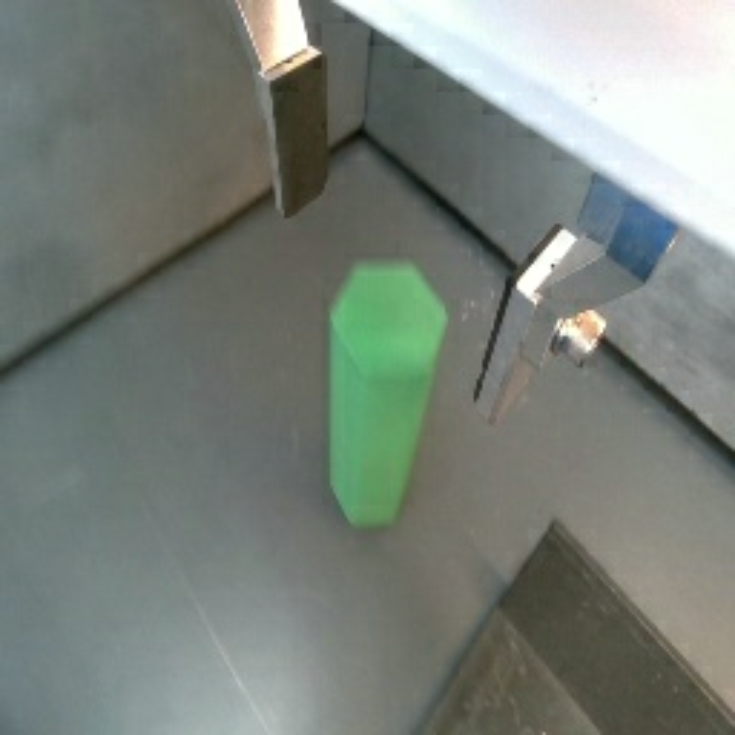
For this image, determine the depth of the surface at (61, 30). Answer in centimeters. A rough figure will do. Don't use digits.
twenty-five centimetres
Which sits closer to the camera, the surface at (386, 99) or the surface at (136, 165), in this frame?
the surface at (136, 165)
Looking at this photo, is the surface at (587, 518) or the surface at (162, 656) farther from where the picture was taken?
the surface at (587, 518)
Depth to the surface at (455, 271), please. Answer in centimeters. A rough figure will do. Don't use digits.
thirty-one centimetres
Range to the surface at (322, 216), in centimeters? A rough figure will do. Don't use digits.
thirty-three centimetres
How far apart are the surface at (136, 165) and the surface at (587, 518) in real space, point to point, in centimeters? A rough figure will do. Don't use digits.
thirty-one centimetres
